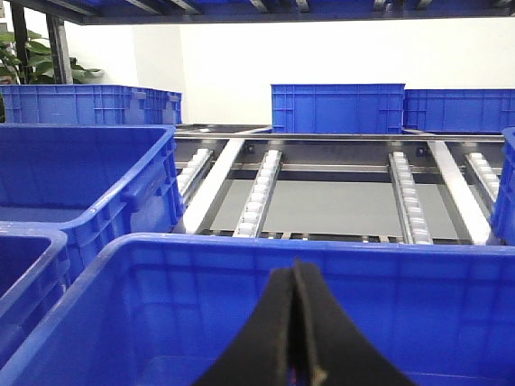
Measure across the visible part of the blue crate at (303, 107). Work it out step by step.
Real size ≈ 42.1 cm
Edge pixels: (272, 108), (402, 108)
Size in pixels = 402 - 272 = 130 px
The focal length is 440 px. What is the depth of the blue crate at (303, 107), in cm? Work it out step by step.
Distance from the camera = focal length × real size / size in pixels = 440 × 42.1 / 130 = 142.5 cm
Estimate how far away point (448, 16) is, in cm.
194.2
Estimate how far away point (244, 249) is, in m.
0.437
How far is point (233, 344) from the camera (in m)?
0.080
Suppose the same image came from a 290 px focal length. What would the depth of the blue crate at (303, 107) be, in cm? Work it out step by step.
Distance from the camera = focal length × real size / size in pixels = 290 × 42.1 / 130 = 93.9 cm
